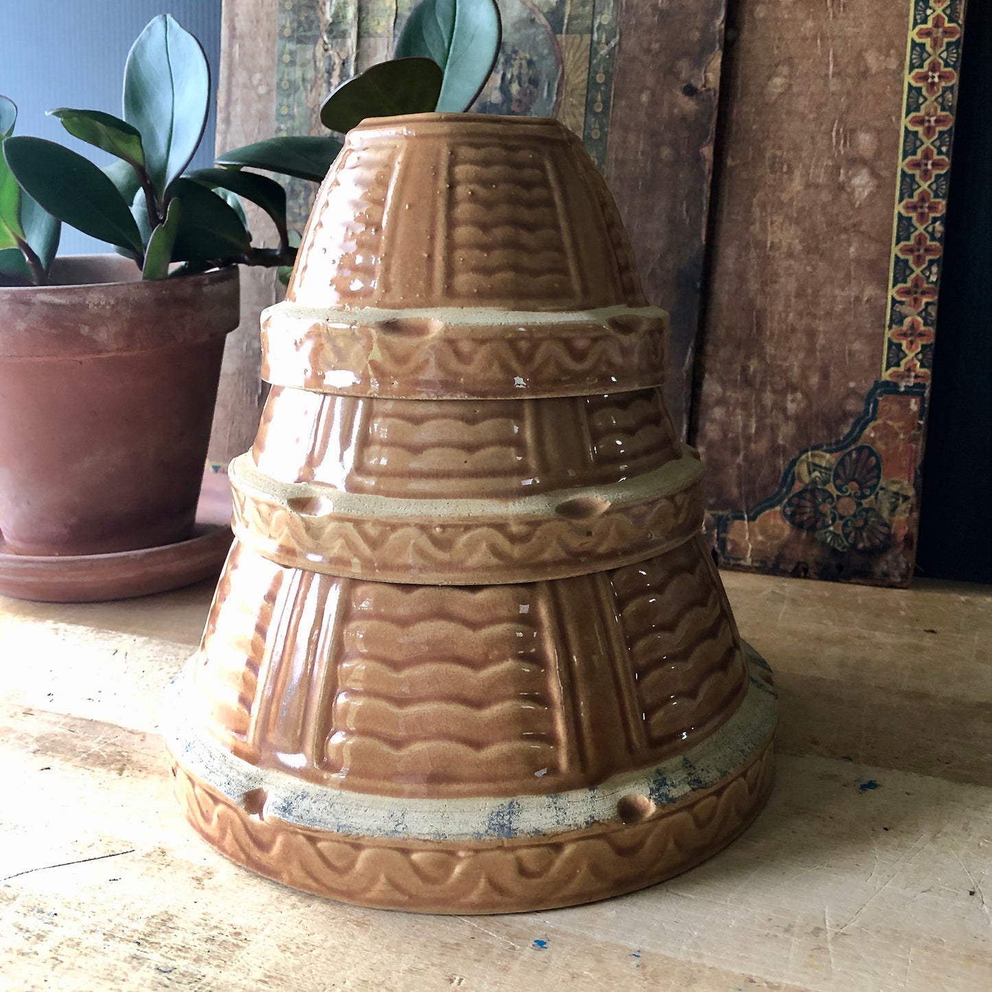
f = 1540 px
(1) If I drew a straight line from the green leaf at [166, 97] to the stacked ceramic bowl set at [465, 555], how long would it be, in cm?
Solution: 32.4 cm or so.
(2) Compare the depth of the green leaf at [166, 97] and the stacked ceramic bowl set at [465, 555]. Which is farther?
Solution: My answer is the green leaf.
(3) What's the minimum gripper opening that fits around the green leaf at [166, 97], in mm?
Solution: I'd put it at 39 mm.
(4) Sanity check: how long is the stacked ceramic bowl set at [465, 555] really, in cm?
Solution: My estimate is 26.2 cm.
